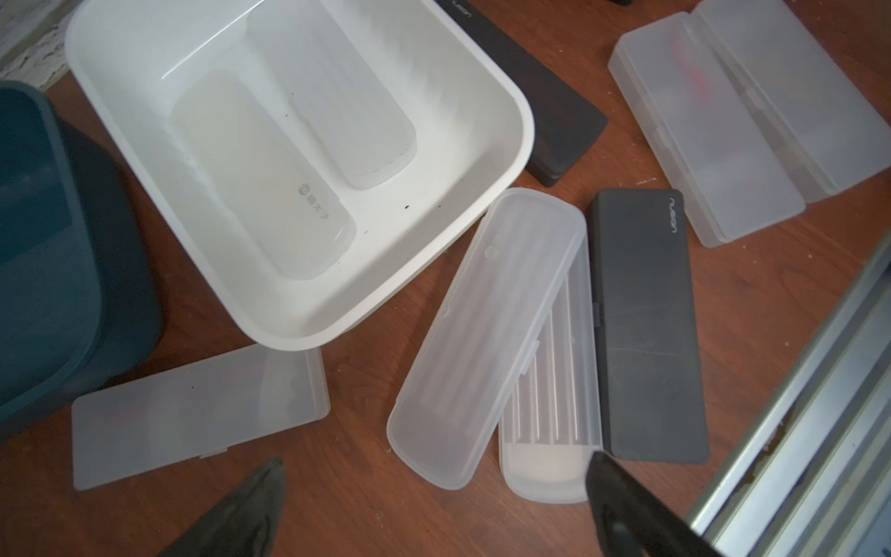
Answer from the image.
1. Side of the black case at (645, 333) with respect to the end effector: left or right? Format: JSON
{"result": "right"}
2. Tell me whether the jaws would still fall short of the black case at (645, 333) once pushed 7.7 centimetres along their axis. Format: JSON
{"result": true}
